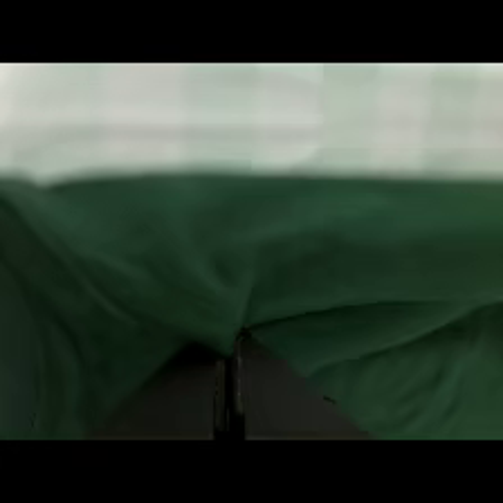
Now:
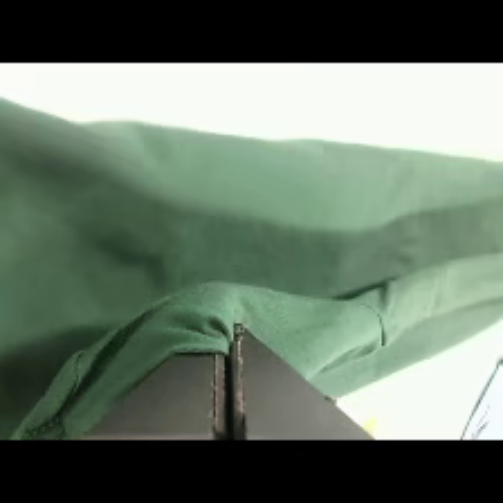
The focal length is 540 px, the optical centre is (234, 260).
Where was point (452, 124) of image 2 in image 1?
out of view
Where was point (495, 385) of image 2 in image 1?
out of view
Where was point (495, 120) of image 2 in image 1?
out of view
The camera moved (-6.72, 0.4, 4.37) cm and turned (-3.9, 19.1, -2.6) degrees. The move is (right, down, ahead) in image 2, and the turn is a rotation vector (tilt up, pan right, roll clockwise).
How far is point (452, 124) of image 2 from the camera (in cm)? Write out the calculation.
Match in image 1: out of view, so can't triangulate
Estimated depth ~ 38.8 cm
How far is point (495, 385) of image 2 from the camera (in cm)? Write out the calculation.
Match in image 1: out of view, so can't triangulate
Estimated depth ~ 74.5 cm
